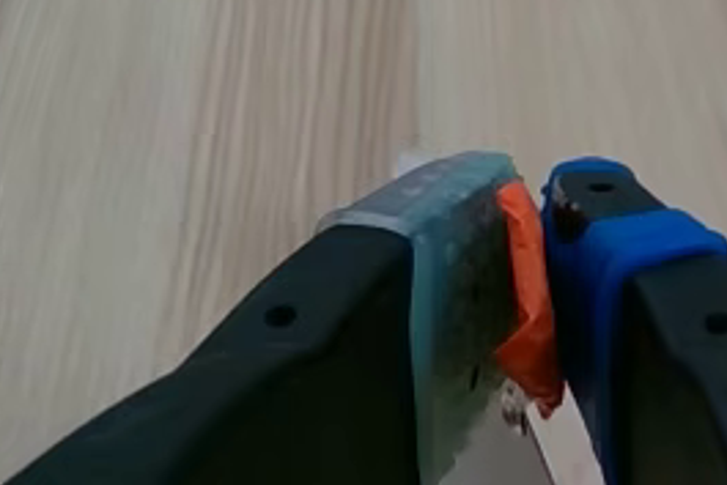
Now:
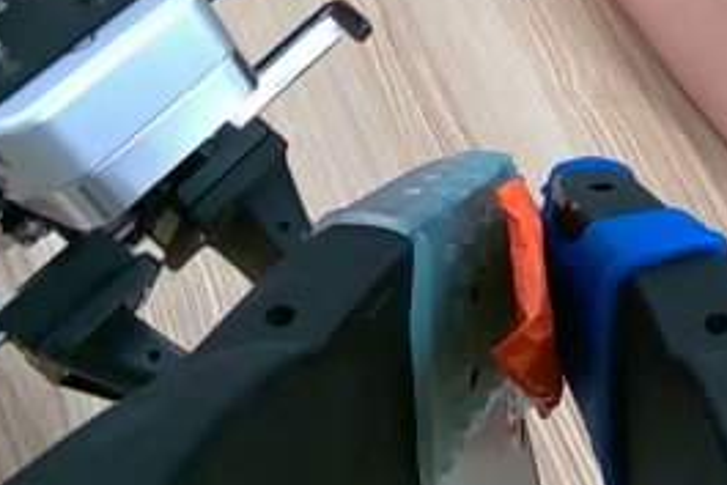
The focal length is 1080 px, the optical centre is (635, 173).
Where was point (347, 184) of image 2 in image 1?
out of view
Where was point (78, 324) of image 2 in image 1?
out of view
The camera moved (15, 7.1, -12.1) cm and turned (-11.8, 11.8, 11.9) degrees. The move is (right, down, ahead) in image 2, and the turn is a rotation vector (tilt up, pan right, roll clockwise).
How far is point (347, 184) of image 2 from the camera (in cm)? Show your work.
In image 1: out of view, so can't triangulate
Depth ≈ 47.7 cm
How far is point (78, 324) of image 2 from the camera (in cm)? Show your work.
In image 1: out of view, so can't triangulate
Depth ≈ 25.1 cm
